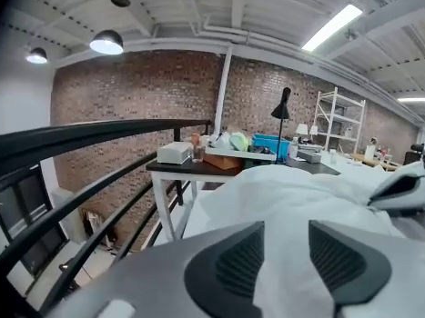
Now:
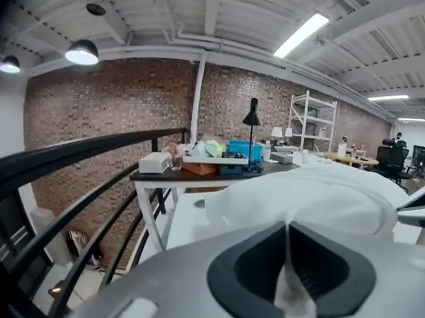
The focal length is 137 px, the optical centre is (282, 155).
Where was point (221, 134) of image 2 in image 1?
[245, 128]
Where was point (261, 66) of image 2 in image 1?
[288, 61]
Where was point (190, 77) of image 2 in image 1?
[216, 70]
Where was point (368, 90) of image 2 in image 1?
[397, 90]
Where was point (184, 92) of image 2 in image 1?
[209, 84]
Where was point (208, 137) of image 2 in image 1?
[234, 129]
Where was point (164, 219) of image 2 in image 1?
[181, 210]
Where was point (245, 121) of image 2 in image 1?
[274, 114]
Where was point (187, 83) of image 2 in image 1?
[212, 75]
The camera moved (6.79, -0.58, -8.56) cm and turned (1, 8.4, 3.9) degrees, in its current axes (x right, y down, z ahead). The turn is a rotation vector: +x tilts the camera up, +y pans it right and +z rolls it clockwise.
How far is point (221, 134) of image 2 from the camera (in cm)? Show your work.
Same point in image 1: (245, 128)
Lens distortion: small
Corrected for the turn = (245, 128) rotated by (-1, -8.4, -3.9) degrees = (221, 133)
Parallax in y = 133 − 134 = -1 px, too small to triangulate
Depth ≈ 273.3 cm
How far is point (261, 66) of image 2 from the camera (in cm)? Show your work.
Same point in image 1: (288, 61)
Lens distortion: too large to triangulate
Depth ≈ 282.0 cm
